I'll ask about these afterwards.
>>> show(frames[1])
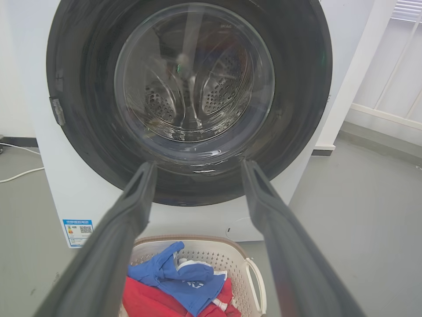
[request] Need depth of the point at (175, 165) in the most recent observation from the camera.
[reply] around 48.1 centimeters
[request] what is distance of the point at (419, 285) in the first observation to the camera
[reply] around 67.0 centimeters
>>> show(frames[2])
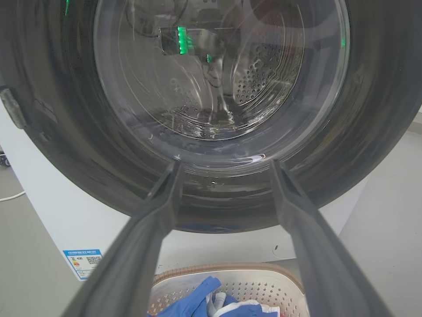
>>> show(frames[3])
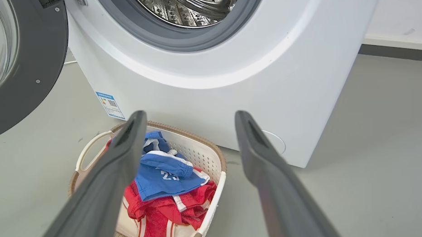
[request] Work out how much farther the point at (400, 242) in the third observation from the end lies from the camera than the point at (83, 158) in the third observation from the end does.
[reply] around 40.5 centimeters
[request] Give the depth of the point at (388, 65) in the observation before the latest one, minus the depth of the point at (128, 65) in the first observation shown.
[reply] -15.8 centimeters
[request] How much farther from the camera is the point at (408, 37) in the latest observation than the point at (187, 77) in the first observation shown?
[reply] 38.1 centimeters
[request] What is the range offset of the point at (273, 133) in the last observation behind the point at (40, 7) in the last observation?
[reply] around 14.5 centimeters
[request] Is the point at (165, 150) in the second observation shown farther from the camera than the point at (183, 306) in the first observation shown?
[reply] no
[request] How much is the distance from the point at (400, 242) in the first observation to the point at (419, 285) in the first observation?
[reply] around 17.9 centimeters
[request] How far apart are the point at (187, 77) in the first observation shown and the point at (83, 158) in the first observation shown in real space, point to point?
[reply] around 25.8 centimeters
